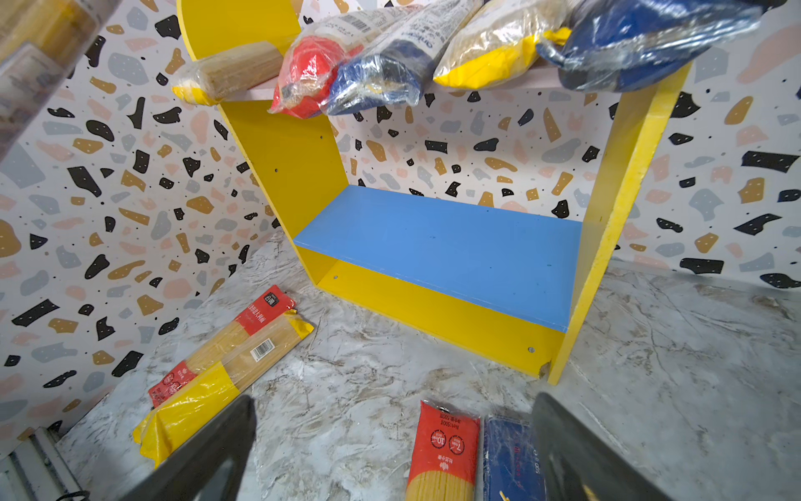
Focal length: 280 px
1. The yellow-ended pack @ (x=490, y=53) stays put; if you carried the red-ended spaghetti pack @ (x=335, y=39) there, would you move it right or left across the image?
Right.
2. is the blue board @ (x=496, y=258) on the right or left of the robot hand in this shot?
Right.
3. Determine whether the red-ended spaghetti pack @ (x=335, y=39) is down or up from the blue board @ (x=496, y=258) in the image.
Up.
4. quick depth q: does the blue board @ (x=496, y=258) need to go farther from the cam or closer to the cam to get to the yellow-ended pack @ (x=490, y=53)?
Closer.
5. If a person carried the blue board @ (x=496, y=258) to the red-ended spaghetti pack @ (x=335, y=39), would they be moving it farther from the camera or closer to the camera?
Closer.
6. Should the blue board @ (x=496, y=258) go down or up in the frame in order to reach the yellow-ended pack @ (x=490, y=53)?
Up.
